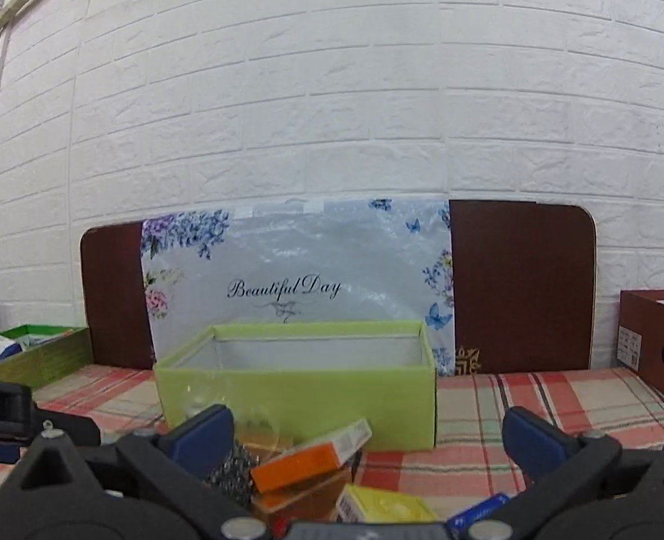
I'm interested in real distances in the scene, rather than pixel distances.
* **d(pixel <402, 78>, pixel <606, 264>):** 397 millimeters
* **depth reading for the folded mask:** no folded mask visible
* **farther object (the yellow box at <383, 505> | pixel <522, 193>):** pixel <522, 193>
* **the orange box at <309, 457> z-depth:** 256 millimeters
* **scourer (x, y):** <233, 474>
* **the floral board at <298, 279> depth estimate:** 583 millimeters
